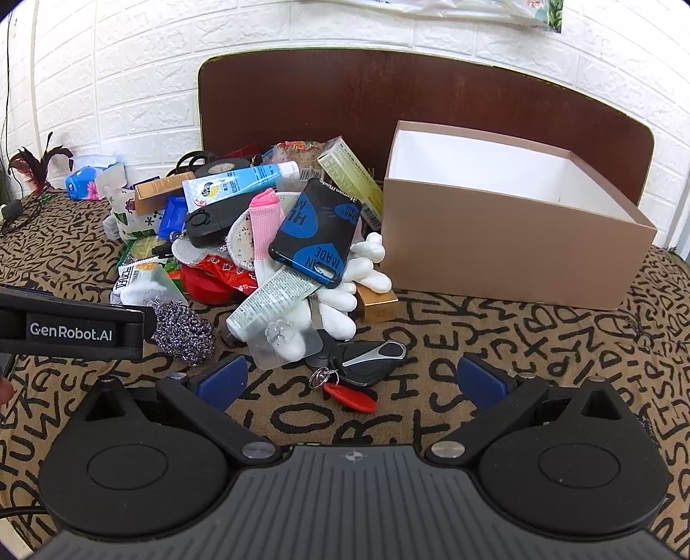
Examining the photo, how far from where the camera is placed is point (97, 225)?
42.6cm

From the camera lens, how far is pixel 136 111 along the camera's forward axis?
499 mm

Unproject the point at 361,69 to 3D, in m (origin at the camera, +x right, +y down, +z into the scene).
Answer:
(0.012, -0.330, 0.425)

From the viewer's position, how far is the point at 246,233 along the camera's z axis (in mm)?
283

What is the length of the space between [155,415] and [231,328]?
179mm

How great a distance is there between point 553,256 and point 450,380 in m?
0.160

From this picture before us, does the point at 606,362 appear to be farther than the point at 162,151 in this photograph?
No

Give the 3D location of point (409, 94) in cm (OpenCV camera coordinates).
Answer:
(8.7, -29.1, 43.8)

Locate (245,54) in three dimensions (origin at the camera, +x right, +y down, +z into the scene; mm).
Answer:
(-185, -386, 426)

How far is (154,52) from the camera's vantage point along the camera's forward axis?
0.425 m

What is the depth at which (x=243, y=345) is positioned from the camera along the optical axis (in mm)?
256

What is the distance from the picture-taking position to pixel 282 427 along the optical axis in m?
0.200

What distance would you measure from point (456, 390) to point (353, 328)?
96mm

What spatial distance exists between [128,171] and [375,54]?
0.591m

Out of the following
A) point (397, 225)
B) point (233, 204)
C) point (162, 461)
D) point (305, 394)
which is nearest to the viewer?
point (162, 461)

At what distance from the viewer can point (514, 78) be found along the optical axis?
387mm

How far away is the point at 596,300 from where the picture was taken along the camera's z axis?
0.964ft

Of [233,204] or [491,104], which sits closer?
[233,204]

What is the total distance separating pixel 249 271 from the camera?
289mm

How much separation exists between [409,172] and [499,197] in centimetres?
28.4

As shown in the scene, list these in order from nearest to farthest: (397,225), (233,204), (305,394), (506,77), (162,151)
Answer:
(305,394) → (397,225) → (233,204) → (506,77) → (162,151)

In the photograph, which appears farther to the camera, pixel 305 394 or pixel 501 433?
pixel 305 394

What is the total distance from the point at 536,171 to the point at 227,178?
1.548ft
